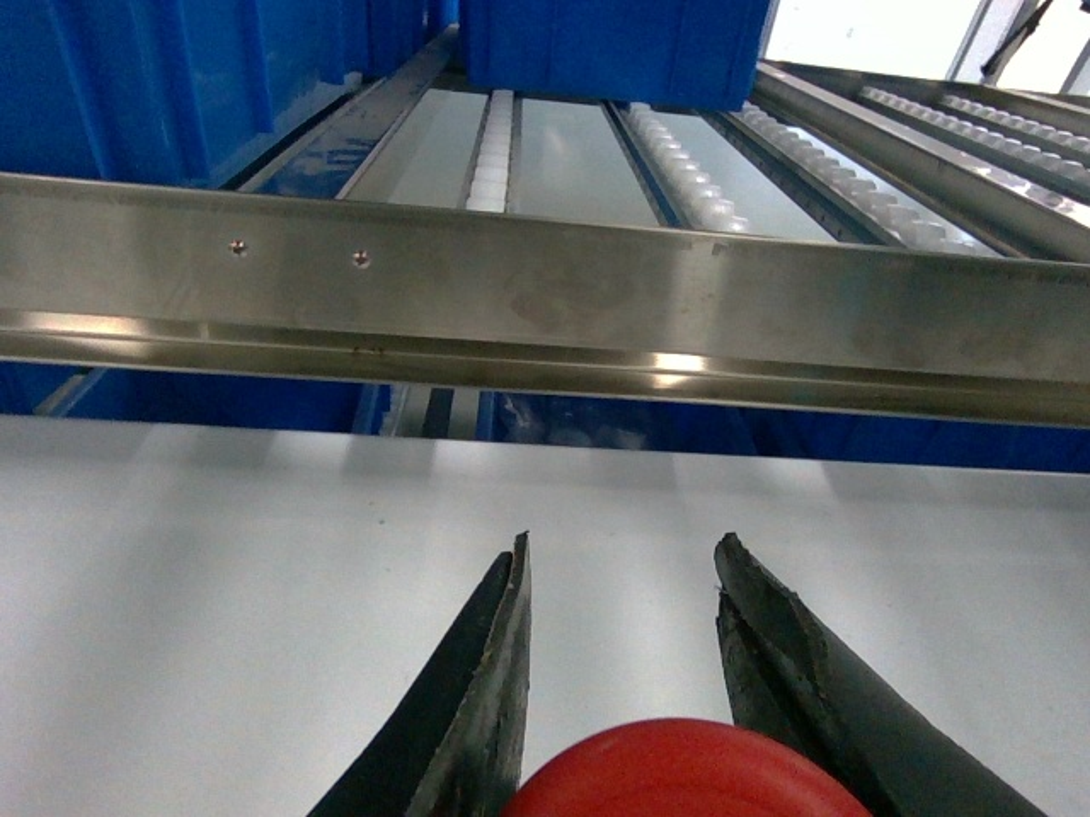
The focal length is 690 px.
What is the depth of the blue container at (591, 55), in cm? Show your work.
Actual size ≈ 32.2 cm
Endpoints: (464, 55), (757, 55)
Size in pixels = 757 - 464 = 293 px
Depth = focal length * actual size / size in pixels = 690 * 32.2 / 293 = 75.8 cm
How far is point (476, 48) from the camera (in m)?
0.732
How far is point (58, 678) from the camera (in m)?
0.319
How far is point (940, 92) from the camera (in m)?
1.177
